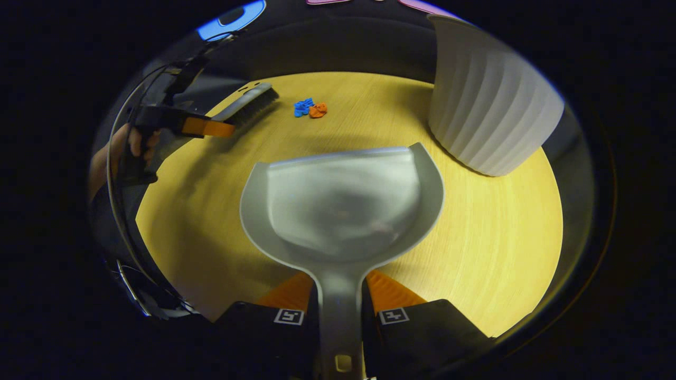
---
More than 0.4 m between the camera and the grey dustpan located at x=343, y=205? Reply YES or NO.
NO
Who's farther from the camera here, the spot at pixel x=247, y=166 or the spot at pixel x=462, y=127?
the spot at pixel x=247, y=166
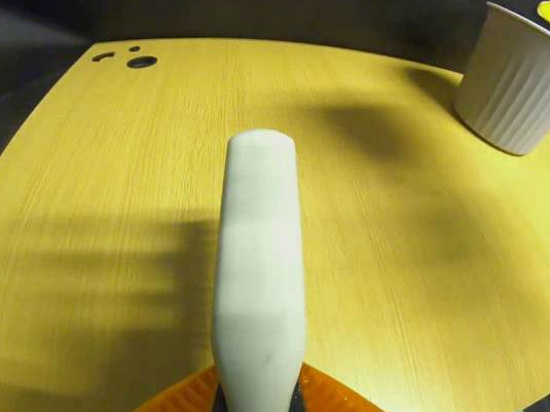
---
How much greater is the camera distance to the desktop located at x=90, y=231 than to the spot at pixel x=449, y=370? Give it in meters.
0.04 m
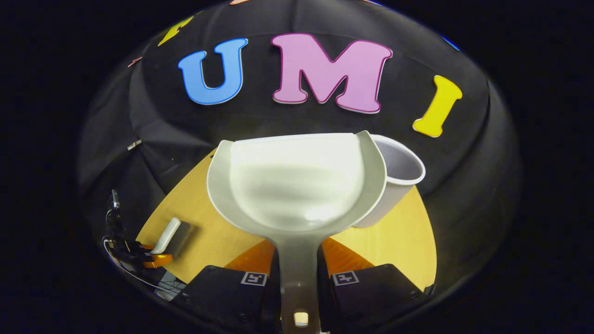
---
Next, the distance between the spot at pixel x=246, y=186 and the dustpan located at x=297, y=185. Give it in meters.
0.06 m
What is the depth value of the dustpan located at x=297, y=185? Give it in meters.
0.17 m
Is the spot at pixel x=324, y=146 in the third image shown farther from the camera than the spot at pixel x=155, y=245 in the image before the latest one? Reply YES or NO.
NO
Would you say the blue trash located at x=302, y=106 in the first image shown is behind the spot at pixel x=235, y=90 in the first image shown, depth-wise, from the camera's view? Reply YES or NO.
NO
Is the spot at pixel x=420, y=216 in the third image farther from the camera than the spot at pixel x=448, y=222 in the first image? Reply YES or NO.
YES
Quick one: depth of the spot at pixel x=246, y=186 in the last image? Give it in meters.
0.17 m
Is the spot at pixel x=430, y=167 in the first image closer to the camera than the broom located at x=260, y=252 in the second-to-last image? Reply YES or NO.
NO
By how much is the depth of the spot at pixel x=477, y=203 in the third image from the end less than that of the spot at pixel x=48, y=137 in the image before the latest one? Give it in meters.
0.19 m
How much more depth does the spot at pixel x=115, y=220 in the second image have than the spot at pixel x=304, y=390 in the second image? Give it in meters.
0.17 m
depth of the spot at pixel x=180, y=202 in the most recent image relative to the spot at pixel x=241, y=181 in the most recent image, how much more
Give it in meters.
0.10 m
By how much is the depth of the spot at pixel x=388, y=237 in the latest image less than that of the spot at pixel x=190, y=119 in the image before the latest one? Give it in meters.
0.18 m
